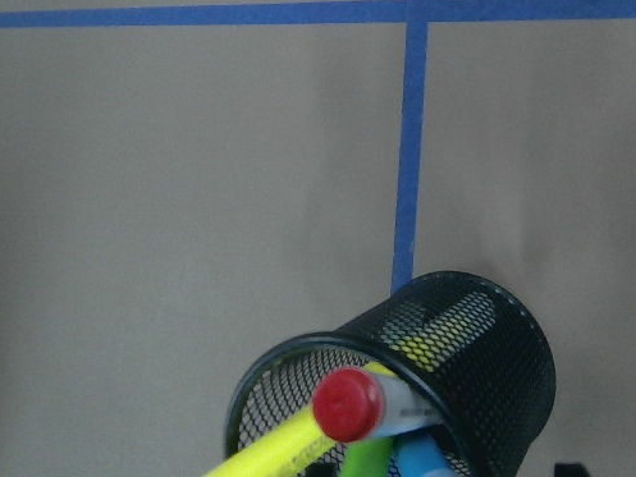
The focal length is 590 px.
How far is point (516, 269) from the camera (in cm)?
24.1
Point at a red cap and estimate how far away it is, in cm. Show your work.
Pixel: (348, 399)
Opposite edges: (323, 430), (374, 379)
Apparent size = sqrt((374 - 323)^2 + (430 - 379)^2) = 72 px
Real size: about 1.6 cm
Distance from the camera = focal length * real size / apparent size = 590 * 1.6 / 72 = 13.1 cm
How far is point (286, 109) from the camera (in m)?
0.287
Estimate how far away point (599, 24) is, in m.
0.221
